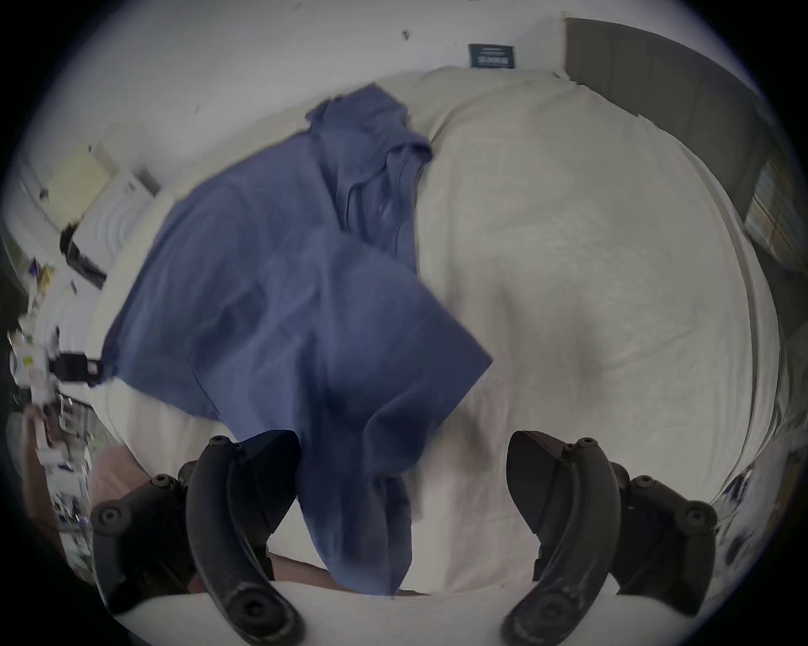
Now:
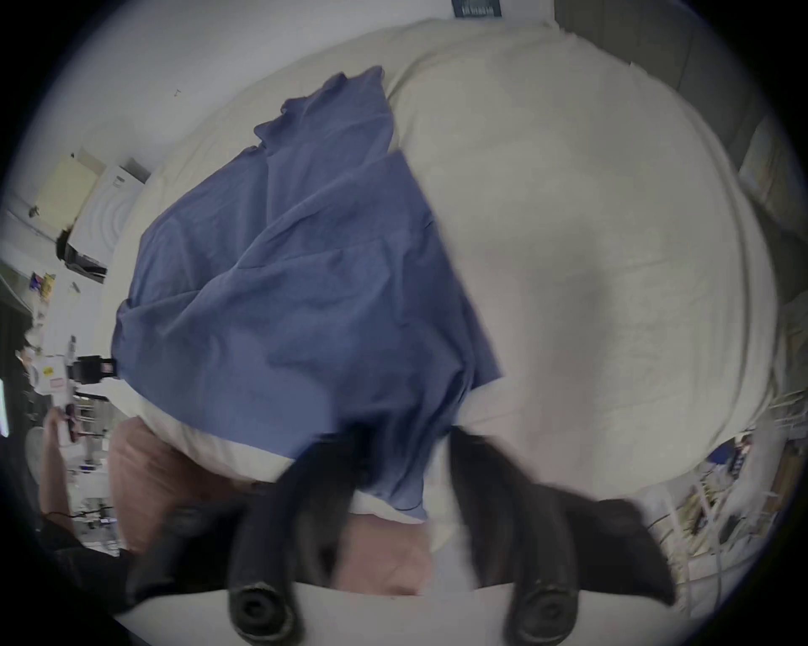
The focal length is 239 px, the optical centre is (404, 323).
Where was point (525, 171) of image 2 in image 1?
[573, 251]
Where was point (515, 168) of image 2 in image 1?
[563, 247]
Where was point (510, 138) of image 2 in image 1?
[554, 208]
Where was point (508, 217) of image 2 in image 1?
[560, 307]
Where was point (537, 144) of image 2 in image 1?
[580, 217]
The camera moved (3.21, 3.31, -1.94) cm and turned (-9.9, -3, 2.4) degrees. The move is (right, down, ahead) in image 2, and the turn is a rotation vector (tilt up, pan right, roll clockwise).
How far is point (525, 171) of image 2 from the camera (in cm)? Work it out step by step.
Match in image 1: (573, 251)
Lens distortion: too large to triangulate
Depth ≈ 13.4 cm
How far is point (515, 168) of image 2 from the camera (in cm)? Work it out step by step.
Match in image 1: (563, 247)
Lens distortion: too large to triangulate
Depth ≈ 13.6 cm
